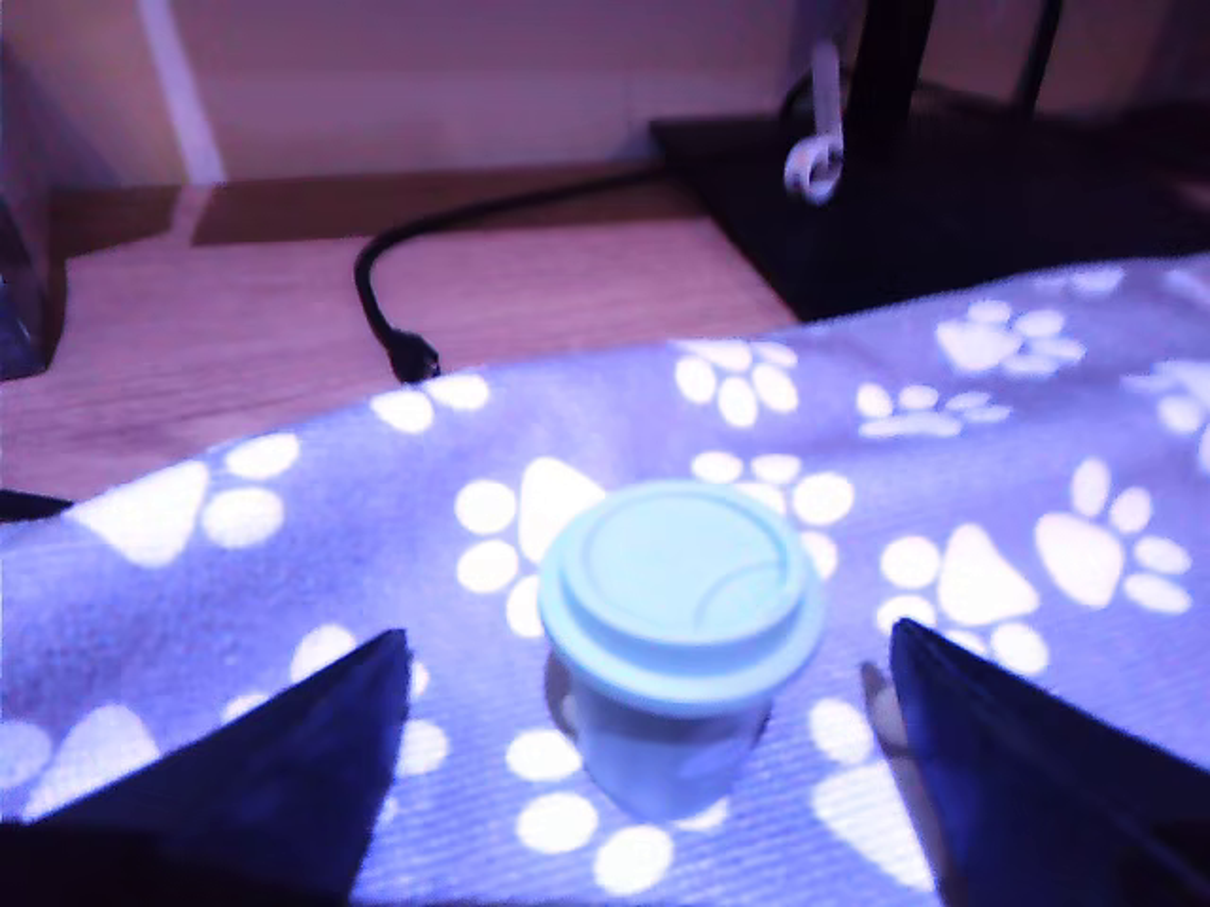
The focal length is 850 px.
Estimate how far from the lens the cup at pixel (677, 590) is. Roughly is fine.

10 cm

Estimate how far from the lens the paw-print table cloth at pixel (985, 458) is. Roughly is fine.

17 cm

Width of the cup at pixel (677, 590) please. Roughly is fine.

3 cm

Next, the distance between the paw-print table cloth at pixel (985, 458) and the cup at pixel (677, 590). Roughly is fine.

10 cm

